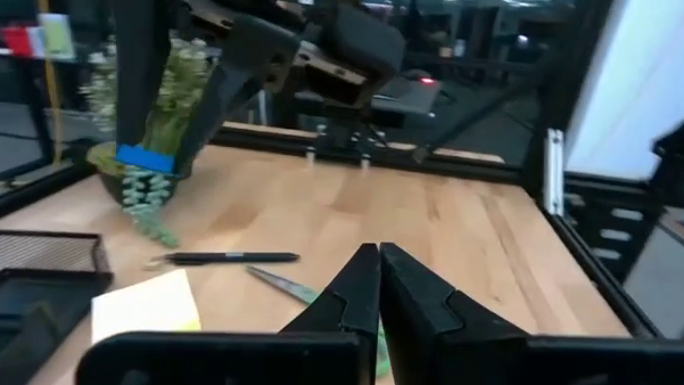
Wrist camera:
**Which sits further from the lens, the point at column 180, row 267 or the point at column 477, row 120? Format: JSON**
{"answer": "point at column 477, row 120"}

**distance from camera to the point at column 8, row 164, in centimetres? Format: JSON**
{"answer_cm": 241.1}

**What is the distance between the camera and the point at column 650, row 294, in centimetres? Format: JSON**
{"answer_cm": 176.4}

**Need the farther of the point at column 554, row 172 and the point at column 351, row 326 from the camera. Format: JSON**
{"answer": "point at column 554, row 172"}

**I want to know how far the point at column 351, row 326 is from the point at column 180, row 267. (Unit: centimetres) Format: JSON**
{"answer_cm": 37.3}

**what is distance of the point at column 27, row 142 to the camera
(Unit: centimetres) Format: JSON**
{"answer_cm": 279.9}

